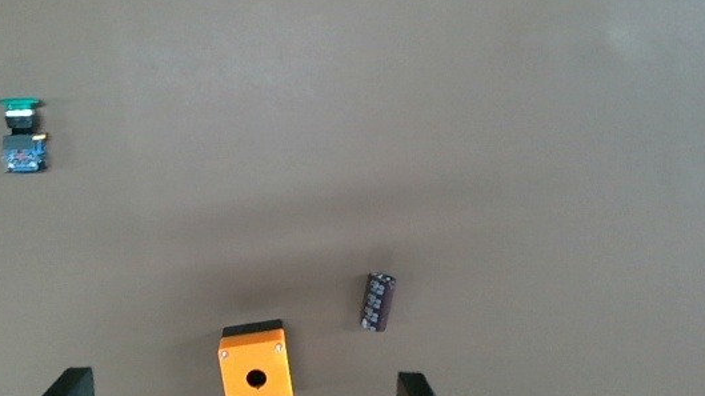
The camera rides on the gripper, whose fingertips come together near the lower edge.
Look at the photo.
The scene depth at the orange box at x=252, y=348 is 550 mm.
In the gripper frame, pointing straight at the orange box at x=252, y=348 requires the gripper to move down.
